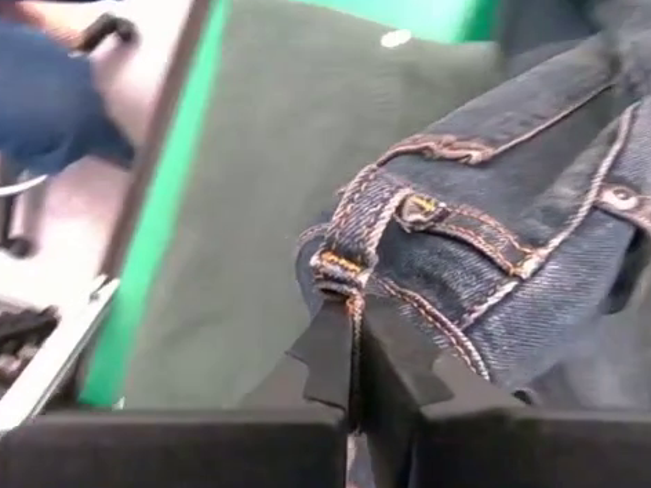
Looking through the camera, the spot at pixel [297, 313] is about 30.7 centimetres away.
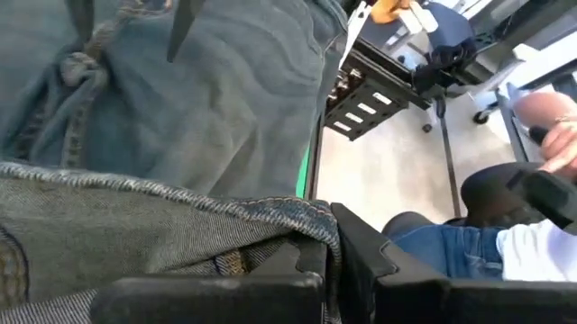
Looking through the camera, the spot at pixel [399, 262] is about 6.2 centimetres away.
